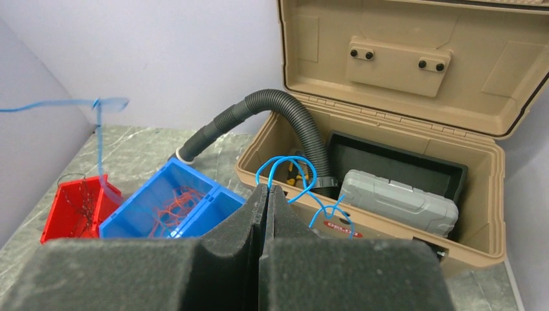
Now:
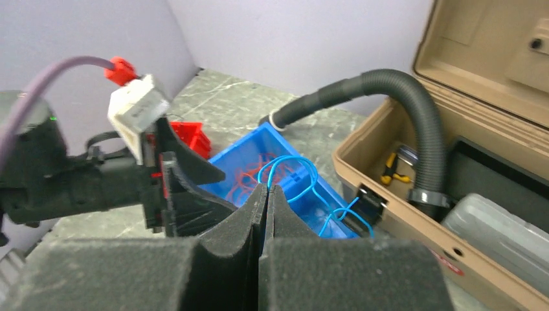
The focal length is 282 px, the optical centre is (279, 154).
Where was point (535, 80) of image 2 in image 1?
[363, 78]
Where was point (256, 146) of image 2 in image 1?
[168, 182]
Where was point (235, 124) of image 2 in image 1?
[144, 169]
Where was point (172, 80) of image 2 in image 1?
[66, 143]
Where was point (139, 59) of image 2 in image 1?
[24, 127]
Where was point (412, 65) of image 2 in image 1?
[283, 83]
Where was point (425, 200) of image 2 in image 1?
[319, 185]
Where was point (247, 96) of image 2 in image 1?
[152, 141]
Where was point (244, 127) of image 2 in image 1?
[154, 170]
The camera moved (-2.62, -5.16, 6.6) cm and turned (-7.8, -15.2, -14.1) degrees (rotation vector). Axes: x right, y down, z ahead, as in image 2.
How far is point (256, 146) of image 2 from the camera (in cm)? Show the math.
Same point in image 1: (168, 182)
Lens distortion: small
Corrected for the turn = (168, 182) rotated by (7.8, 15.2, 14.1) degrees = (249, 126)
Shift in y = 126 - 146 = -20 px
Pixels from centre = 126 - 154 = -28 px
Depth = (focal length * move down - pixels from centre * move ahead) / shift = (282 * (-5.16) - (-28) * 6.6) / (-20) = (-1455.12 - (-184.8)) / (-20) = -1270.32 / (-20) = 63.5 cm
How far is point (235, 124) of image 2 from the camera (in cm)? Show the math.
Same point in image 1: (144, 169)
Lens distortion: small
Corrected for the turn = (144, 169) rotated by (7.8, 15.2, 14.1) degrees = (231, 109)
Shift in y = 109 - 124 = -15 px
Pixels from centre = 109 - 154 = -45 px
Depth = (focal length * move down - pixels from centre * move ahead) / shift = (282 * (-5.16) - (-45) * 6.6) / (-15) = (-1455.12 - (-297)) / (-15) = -1158.12 / (-15) = 77.2 cm
